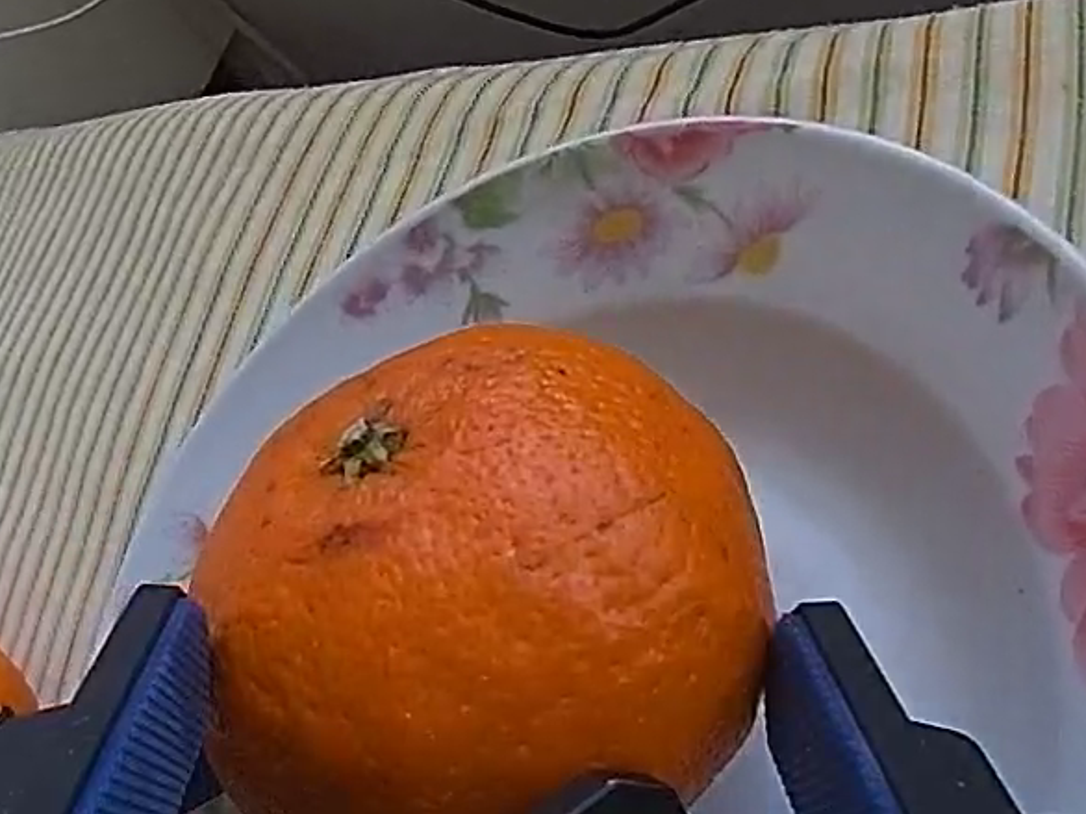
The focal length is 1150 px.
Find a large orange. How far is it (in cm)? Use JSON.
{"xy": [484, 583], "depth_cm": 10.1}
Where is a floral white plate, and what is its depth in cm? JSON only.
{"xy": [968, 440], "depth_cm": 13.4}
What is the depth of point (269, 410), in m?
0.197
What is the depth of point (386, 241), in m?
0.195
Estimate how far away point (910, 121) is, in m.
0.184
